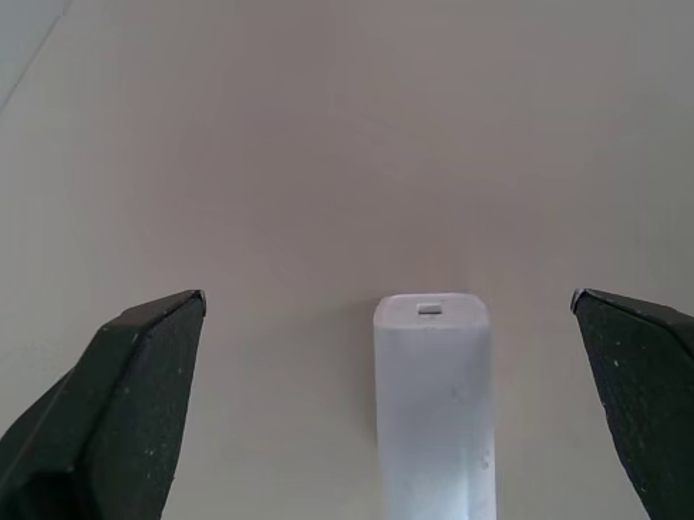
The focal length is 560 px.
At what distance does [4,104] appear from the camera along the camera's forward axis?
16.8 centimetres

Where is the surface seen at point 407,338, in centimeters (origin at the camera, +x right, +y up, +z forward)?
(1.2, -1.6, 11.4)

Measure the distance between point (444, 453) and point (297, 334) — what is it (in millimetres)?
47

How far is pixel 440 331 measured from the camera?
0.113m

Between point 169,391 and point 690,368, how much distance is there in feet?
0.233

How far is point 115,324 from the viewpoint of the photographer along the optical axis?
0.077m

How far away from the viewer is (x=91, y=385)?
0.212 feet

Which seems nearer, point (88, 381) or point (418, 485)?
point (88, 381)

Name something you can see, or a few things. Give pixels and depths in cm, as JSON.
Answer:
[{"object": "white charger", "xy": [434, 443], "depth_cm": 11.3}]

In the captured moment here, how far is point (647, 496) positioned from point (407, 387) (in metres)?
0.048

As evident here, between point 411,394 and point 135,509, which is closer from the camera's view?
point 135,509

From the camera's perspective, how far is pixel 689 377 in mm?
70

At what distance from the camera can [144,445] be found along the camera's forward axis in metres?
0.071

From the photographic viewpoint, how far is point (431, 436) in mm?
113

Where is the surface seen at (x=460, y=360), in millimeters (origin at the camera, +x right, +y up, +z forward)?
(23, -20, 112)

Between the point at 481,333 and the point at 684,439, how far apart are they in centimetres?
4.6

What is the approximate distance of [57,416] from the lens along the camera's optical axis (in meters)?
0.061
